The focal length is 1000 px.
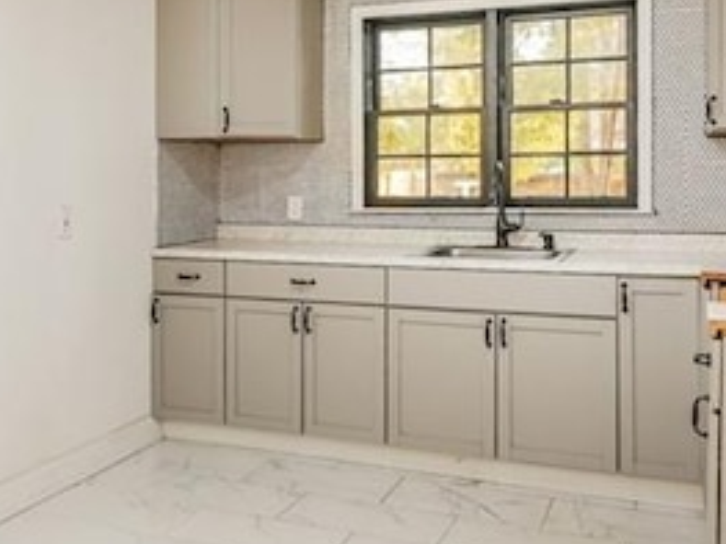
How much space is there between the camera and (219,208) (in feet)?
17.4

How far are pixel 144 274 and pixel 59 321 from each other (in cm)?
73

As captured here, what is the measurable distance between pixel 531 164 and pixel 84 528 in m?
2.62

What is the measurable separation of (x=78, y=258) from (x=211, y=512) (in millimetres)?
1199

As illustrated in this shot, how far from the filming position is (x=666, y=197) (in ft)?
14.9

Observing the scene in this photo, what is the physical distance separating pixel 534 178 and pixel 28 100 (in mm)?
2304

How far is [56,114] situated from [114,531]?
164cm

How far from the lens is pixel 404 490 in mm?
4073

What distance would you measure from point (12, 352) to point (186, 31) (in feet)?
6.01

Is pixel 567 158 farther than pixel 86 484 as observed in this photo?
Yes

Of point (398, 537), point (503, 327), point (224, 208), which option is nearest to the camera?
point (398, 537)

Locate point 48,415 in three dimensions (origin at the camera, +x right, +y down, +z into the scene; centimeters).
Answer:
(-125, 57, 387)

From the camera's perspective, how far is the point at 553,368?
4074mm

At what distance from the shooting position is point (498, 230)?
4734 mm

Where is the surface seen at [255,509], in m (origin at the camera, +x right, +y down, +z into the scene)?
(-0.42, 0.91, 3.77)

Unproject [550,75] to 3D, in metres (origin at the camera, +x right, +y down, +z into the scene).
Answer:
(0.85, -0.89, 4.77)

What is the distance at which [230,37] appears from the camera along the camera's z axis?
15.5ft

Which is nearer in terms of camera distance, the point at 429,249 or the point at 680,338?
the point at 680,338

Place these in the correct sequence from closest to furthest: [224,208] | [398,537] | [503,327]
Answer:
[398,537] → [503,327] → [224,208]

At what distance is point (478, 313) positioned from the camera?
4.19 m

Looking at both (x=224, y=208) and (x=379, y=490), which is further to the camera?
(x=224, y=208)

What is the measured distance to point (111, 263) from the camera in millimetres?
4344

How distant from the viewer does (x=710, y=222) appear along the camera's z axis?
446cm
